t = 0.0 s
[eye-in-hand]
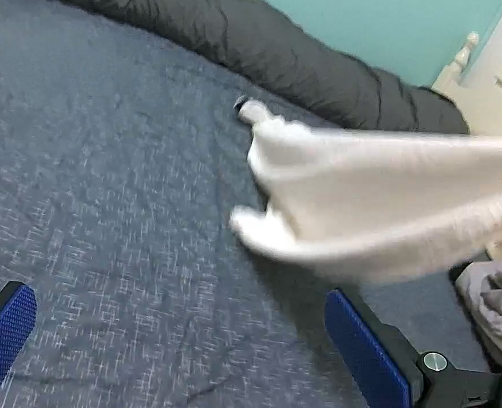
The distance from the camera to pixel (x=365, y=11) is 1135 millimetres.
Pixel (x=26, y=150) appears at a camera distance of 346 millimetres.
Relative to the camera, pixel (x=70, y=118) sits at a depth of 426 millimetres.
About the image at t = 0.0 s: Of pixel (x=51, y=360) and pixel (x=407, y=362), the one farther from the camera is pixel (x=51, y=360).
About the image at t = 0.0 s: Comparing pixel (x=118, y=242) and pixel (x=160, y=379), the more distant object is pixel (x=118, y=242).
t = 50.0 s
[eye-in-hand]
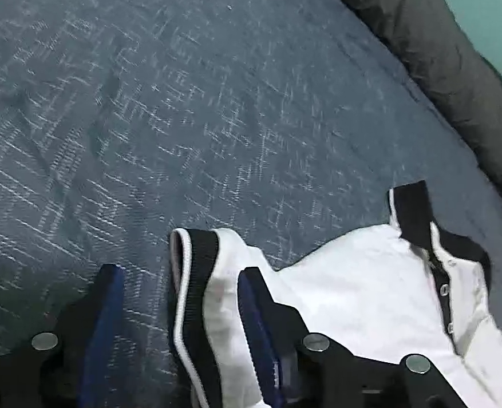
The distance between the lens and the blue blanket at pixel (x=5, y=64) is 132 millimetres.
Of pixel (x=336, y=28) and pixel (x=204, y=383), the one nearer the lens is pixel (x=204, y=383).
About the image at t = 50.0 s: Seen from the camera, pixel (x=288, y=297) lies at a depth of 179 millimetres.
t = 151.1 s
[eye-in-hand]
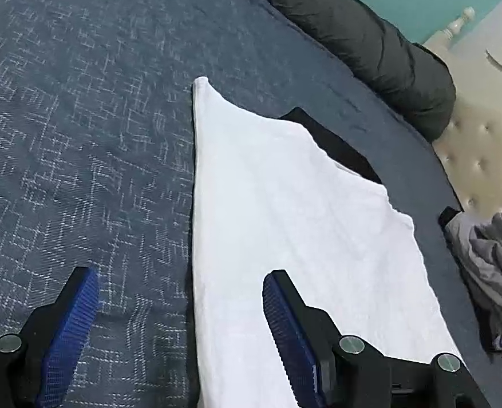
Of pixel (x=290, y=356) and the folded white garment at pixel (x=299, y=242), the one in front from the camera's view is pixel (x=290, y=356).
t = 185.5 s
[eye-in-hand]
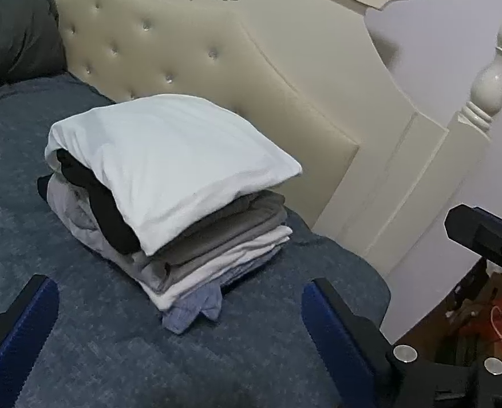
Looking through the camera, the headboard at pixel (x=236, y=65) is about 690 millimetres away.
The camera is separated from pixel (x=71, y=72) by 922 millimetres.
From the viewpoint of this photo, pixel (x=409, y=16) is 533 millimetres away.
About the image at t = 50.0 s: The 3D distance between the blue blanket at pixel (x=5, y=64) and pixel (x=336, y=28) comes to 445 millimetres.
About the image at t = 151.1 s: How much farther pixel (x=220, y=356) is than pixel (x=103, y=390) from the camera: 52 millimetres.
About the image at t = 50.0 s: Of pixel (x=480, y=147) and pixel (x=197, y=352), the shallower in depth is pixel (x=197, y=352).
